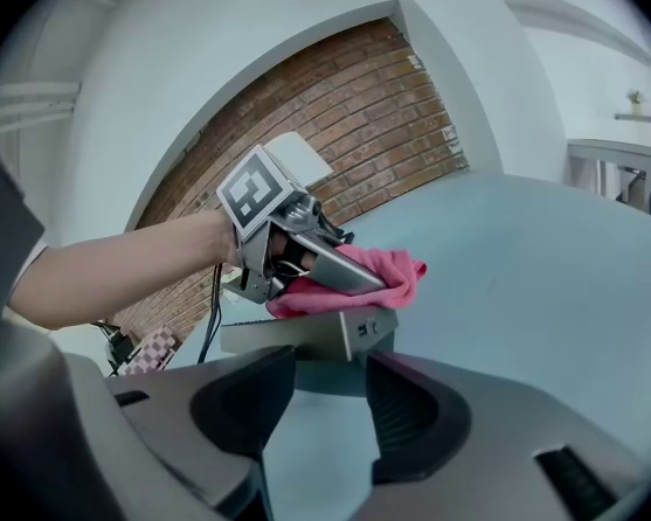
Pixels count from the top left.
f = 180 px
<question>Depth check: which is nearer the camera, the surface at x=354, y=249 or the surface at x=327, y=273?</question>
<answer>The surface at x=327, y=273.</answer>
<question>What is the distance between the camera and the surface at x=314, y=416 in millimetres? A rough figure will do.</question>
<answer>Roughly 139 millimetres from the viewpoint.</answer>
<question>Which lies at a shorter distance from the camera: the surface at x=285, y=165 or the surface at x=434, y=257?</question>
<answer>It looks like the surface at x=434, y=257 is nearer.</answer>
